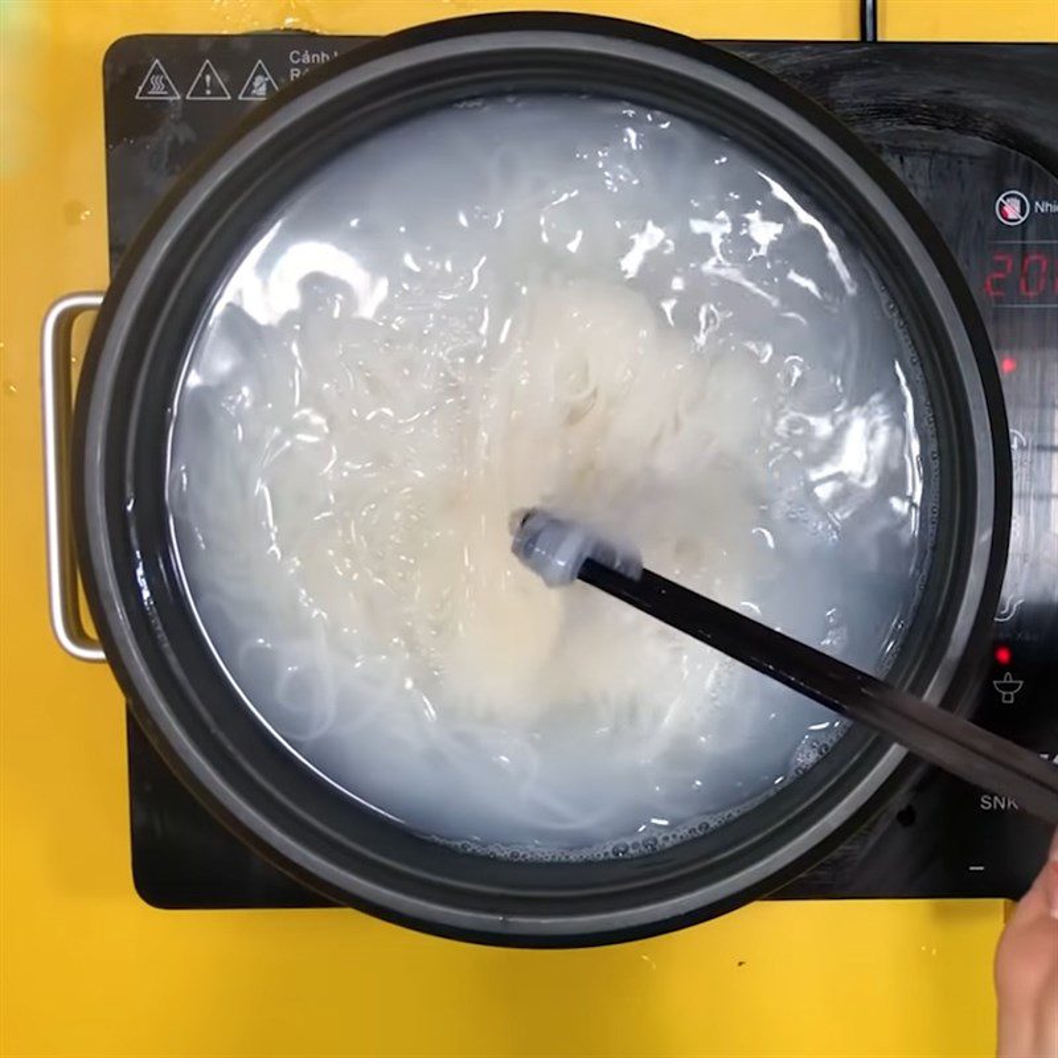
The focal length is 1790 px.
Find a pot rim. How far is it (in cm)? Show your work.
Position in the image: (497, 48)
Edge pixels: (140, 722), (901, 187)
Size in the image = sqrt((901 - 140)^2 + (722 - 187)^2) = 930 px
True size: about 25.3 cm
Depth = focal length * true size / size in the image = 1790 * 25.3 / 930 = 48.7 cm
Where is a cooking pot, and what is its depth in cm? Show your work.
Position in the image: (162, 603)
Edge pixels: (49, 544), (1001, 411)
Size in the image = sqrt((1001 - 49)^2 + (544 - 411)^2) = 961 px
True size: about 26.8 cm
Depth = focal length * true size / size in the image = 1790 * 26.8 / 961 = 49.9 cm
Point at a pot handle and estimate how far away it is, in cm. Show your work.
Position in the image: (60, 475)
Edge pixels: (60, 298), (68, 652)
Size in the image = sqrt((68 - 60)^2 + (652 - 298)^2) = 354 px
True size: about 10.5 cm
Depth = focal length * true size / size in the image = 1790 * 10.5 / 354 = 53.1 cm
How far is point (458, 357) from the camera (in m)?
0.545
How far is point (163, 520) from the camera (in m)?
0.546
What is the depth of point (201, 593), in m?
0.555
